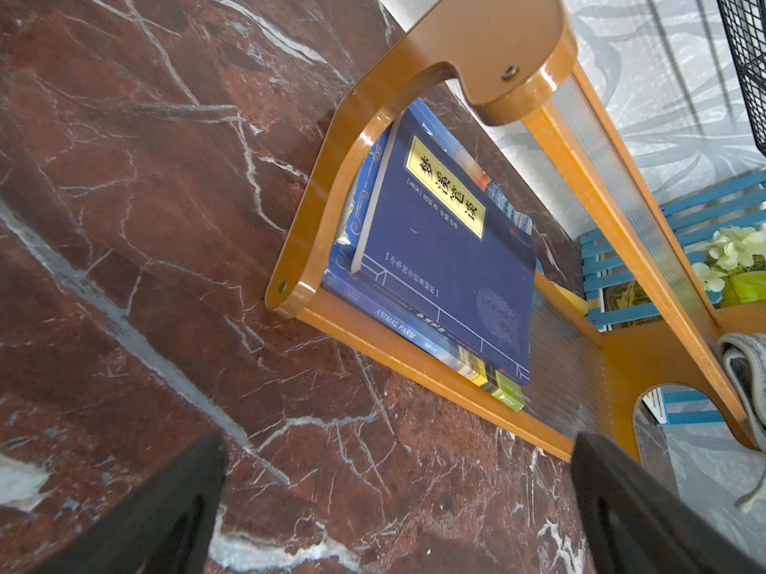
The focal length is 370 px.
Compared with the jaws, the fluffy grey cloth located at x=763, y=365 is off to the right.
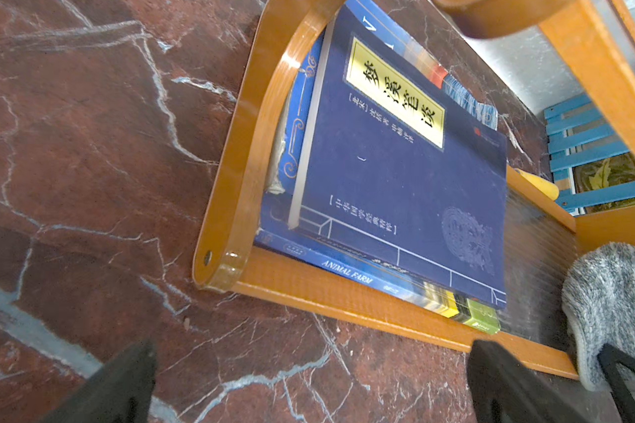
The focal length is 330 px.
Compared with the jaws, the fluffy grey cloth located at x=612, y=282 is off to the right.
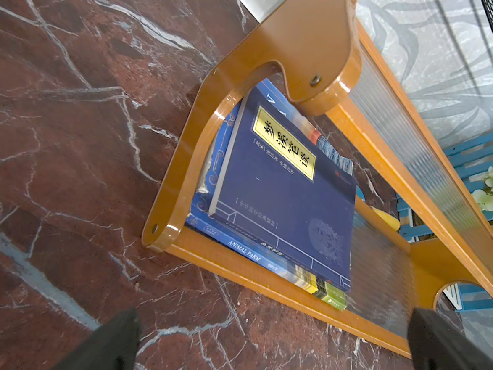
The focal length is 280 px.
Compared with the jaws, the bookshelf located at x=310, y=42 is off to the right.
